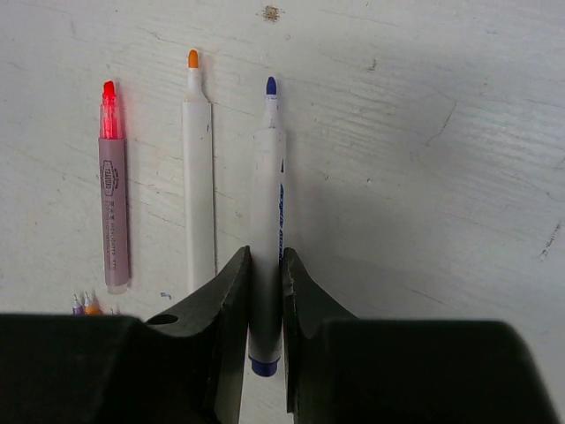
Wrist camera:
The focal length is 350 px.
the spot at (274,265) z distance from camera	13.0 cm
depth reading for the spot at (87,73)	16.6 cm
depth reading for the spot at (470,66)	11.2 cm
